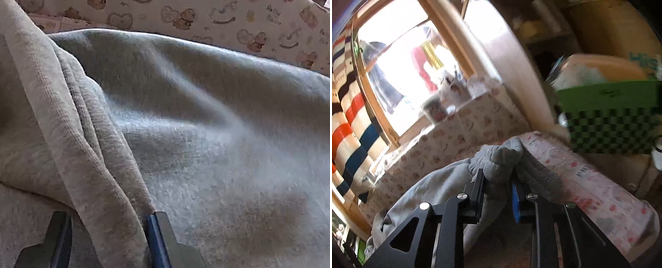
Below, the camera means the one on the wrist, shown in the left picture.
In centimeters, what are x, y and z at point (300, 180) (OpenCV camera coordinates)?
(10.3, 3.4, 21.7)

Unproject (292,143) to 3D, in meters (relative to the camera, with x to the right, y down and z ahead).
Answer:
(0.105, 0.007, 0.240)

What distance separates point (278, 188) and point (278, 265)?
0.062 metres

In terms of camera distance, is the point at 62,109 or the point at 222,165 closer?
the point at 62,109

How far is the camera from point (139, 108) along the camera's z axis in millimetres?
207

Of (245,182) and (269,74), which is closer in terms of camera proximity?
(245,182)

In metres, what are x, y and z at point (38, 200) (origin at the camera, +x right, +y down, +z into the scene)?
(-0.056, 0.030, 0.128)

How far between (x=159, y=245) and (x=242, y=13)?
1.374ft

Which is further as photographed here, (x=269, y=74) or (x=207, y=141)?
(x=269, y=74)

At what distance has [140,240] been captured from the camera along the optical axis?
4.22 inches

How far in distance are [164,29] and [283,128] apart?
24.6cm

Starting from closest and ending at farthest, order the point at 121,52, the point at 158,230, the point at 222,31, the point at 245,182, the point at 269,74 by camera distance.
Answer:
1. the point at 158,230
2. the point at 245,182
3. the point at 121,52
4. the point at 269,74
5. the point at 222,31

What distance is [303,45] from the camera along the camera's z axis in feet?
1.621

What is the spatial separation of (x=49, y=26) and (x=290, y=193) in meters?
0.316

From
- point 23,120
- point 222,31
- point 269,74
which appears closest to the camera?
point 23,120

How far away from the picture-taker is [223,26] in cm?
44.2

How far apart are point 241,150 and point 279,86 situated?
83 millimetres

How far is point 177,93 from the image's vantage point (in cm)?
22.2

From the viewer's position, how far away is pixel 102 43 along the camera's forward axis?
0.219 m

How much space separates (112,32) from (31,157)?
12.9 cm

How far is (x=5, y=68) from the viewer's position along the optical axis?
0.157 m

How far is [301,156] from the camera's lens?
236 millimetres

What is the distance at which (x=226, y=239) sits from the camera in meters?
0.156
